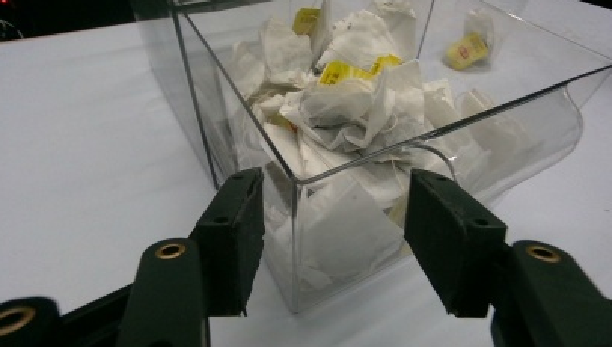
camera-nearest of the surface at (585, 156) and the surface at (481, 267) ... The surface at (481, 267)
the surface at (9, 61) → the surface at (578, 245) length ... 19.5 inches
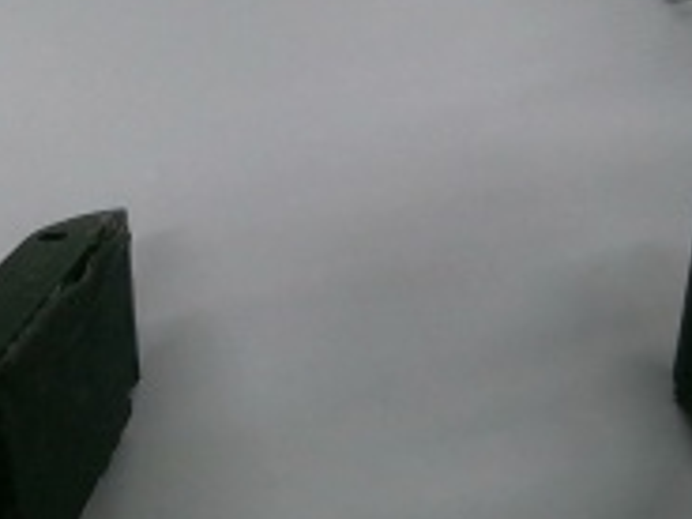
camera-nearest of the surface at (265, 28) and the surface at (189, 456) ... The surface at (189, 456)
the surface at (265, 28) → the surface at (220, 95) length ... 0.6 inches
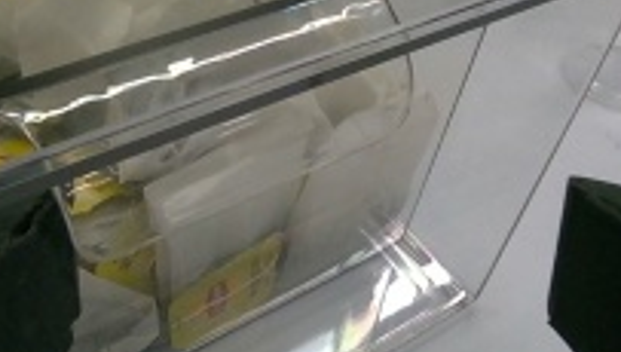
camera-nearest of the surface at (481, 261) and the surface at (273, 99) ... The surface at (273, 99)
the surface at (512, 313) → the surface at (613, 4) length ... 4.1 inches
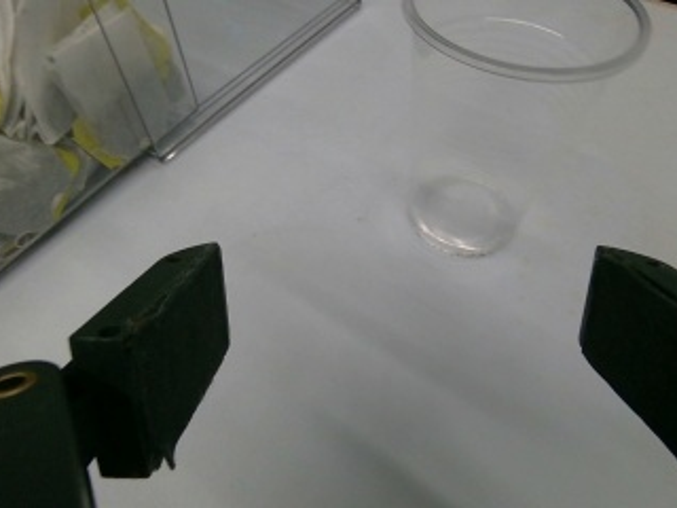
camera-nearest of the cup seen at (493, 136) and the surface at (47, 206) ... The cup seen at (493, 136)
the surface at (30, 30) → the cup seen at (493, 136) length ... 6.5 inches
